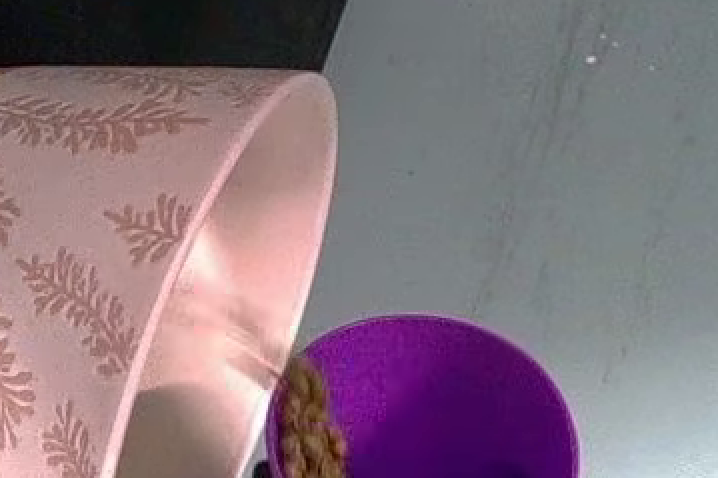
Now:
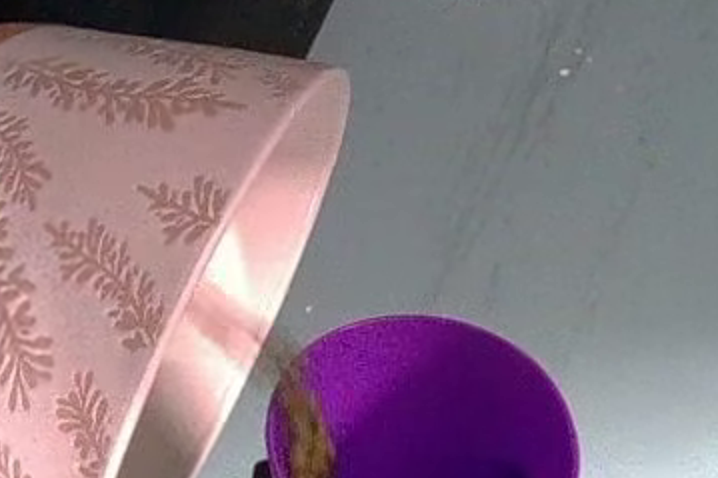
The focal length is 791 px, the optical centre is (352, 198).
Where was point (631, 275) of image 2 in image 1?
[683, 257]
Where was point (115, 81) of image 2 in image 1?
[80, 111]
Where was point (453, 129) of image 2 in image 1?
[483, 129]
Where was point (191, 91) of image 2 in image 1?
[154, 111]
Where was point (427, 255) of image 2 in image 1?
[471, 259]
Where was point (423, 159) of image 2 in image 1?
[456, 163]
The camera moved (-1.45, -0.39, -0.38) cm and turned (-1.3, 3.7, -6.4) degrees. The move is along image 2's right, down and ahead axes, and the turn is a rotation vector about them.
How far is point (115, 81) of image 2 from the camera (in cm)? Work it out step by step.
In image 1: (80, 111)
Lens distortion: small
With the camera's turn undone = (80, 111) rotated by (1.3, -3.7, 6.4) degrees = (33, 57)
Shift in x = 33 − 115 = -82 px
Pixels from centre = 33 − 352 = -319 px
Depth = (focal length × move right − pixels from centre × move ahead) / shift = (791 × (-1.45) − (-319) × (-0.38)) / (-82) = (-1146.95 − 121.22) / (-82) = -1268.17 / (-82) = 15.5 cm
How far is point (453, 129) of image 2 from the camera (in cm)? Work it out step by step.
In image 1: (483, 129)
Lens distortion: small
With the camera's turn undone = (483, 129) rotated by (1.3, -3.7, 6.4) degrees = (439, 124)
Shift in x = 439 − 453 = -14 px
Pixels from centre = 439 − 352 = 87 px
Depth = (focal length × move right − pixels from centre × move ahead) / shift = (791 × (-1.45) − 87 × (-0.38)) / (-14) = (-1146.95 − (-33.06)) / (-14) = -1113.89 / (-14) = 79.6 cm
